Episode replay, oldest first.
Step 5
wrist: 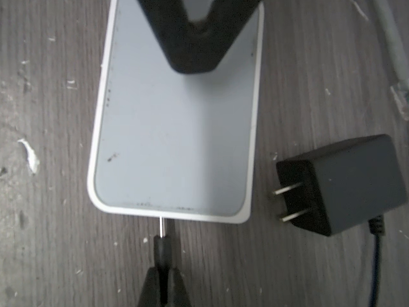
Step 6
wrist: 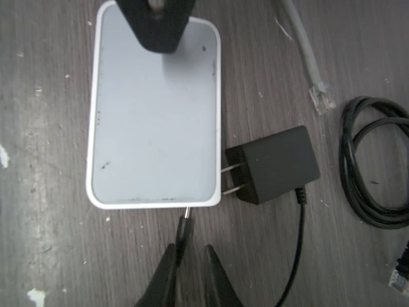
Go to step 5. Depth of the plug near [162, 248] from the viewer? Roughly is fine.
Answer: Around 10 centimeters.
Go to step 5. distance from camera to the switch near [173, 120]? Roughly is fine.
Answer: Around 11 centimeters.
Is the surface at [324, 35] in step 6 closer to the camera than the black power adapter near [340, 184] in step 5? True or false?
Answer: False.
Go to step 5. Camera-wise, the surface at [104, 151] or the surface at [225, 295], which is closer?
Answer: The surface at [104, 151].
